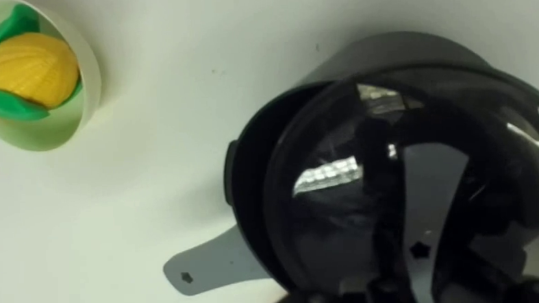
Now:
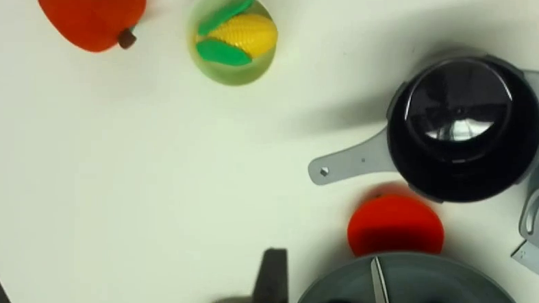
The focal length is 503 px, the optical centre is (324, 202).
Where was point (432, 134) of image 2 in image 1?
hidden
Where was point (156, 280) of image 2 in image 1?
out of view
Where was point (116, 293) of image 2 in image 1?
out of view
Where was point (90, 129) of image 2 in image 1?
out of view
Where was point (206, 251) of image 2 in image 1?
out of view
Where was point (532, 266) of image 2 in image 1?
out of view
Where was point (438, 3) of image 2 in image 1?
out of view
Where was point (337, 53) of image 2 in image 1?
[204, 72]
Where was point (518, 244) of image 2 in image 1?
out of view
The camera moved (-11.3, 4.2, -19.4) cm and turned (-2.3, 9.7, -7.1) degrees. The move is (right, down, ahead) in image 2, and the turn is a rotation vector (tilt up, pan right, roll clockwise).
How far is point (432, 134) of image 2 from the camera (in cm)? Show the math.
Same point in image 1: hidden, so can't triangulate
Estimated depth ≈ 45.9 cm
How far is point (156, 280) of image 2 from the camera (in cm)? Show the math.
Same point in image 1: out of view, so can't triangulate
Estimated depth ≈ 58.6 cm
